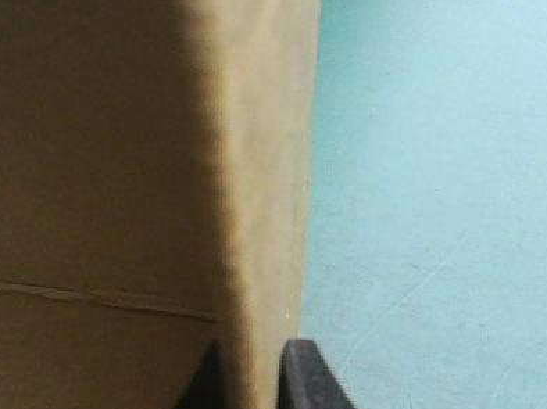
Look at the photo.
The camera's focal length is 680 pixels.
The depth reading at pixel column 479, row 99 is 0.328 m.
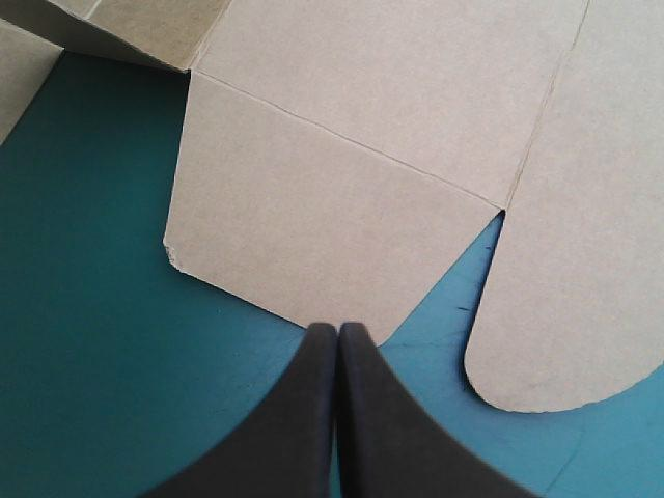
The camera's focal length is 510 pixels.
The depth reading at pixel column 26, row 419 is 0.242 m.
